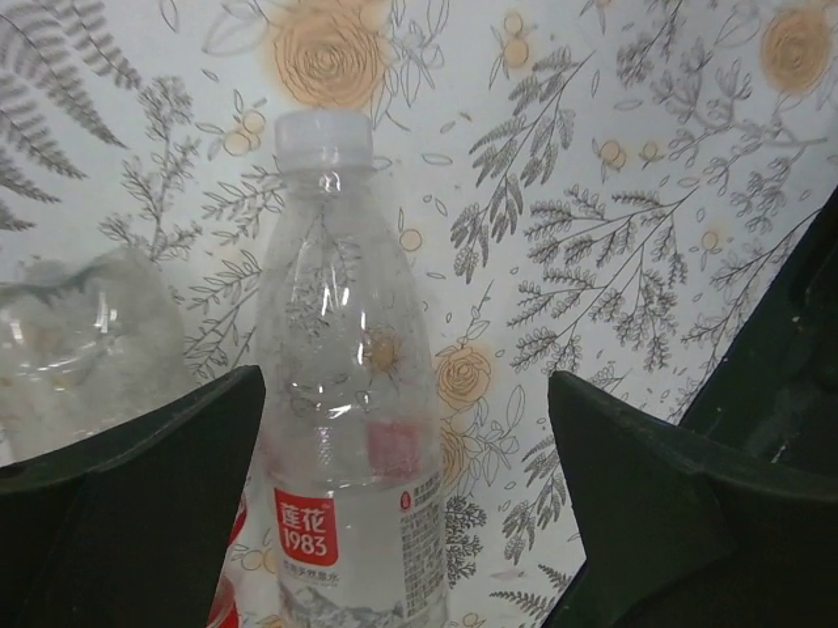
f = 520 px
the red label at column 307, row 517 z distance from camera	16.4cm
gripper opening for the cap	2.1cm
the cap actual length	3.6cm
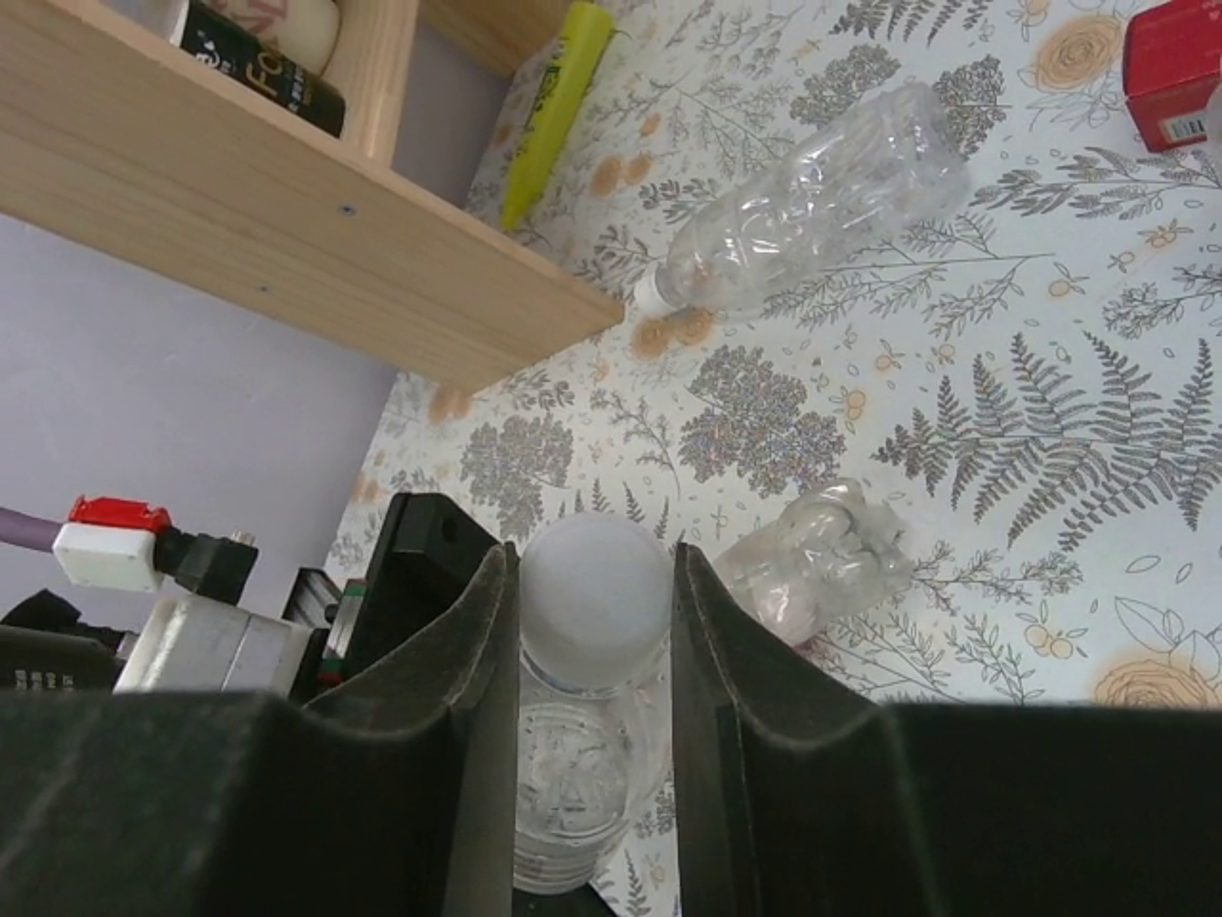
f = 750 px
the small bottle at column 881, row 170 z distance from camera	40.7cm
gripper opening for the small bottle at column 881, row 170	6.7cm
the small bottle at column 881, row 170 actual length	20.4cm
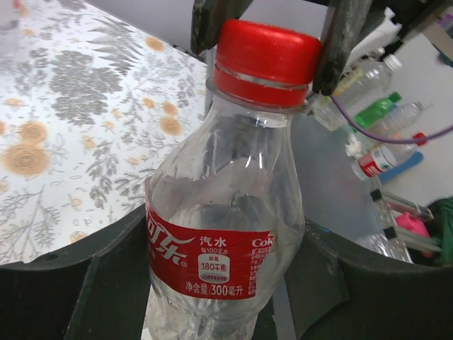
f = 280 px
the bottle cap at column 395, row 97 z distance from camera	81.4cm
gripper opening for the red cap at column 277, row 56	1.8cm
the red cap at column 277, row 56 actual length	2.7cm
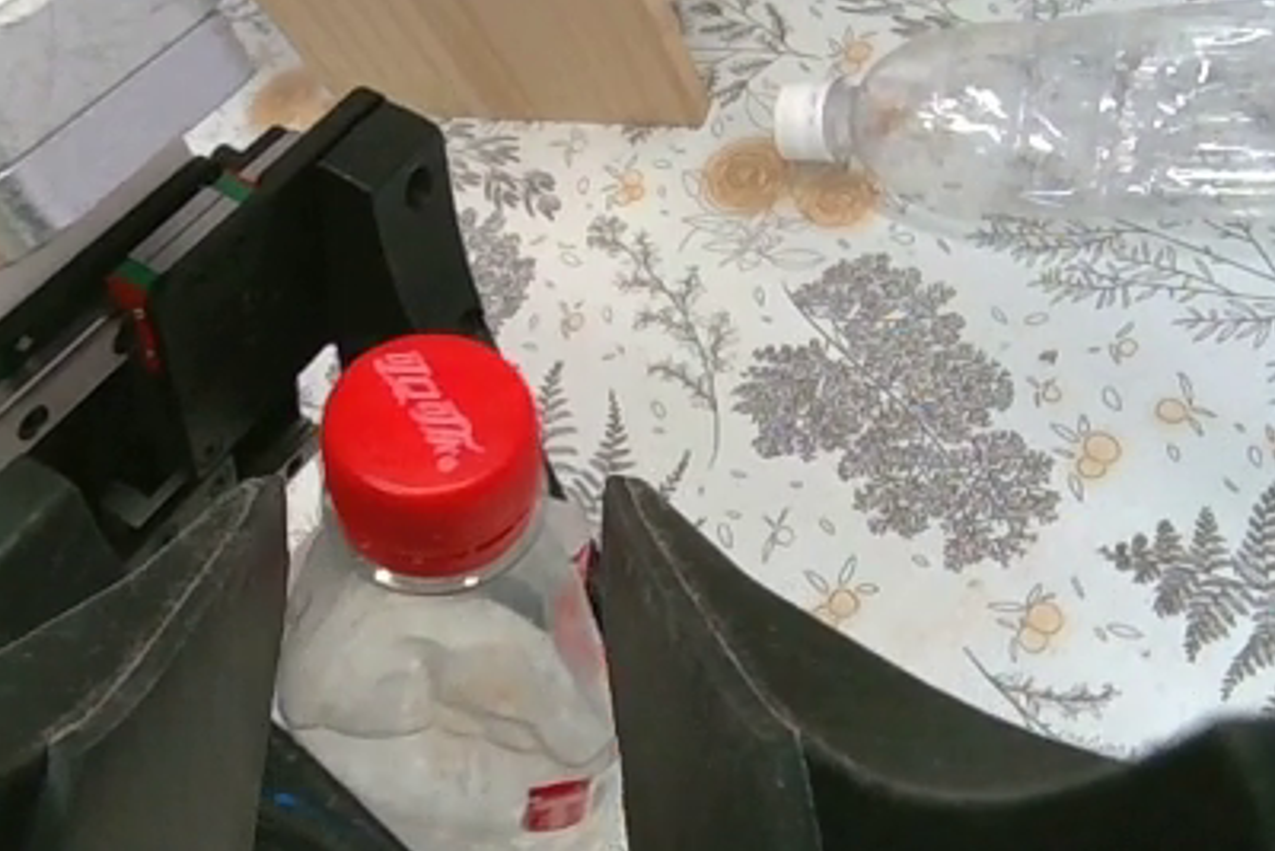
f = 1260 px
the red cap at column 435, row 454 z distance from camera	15.7cm
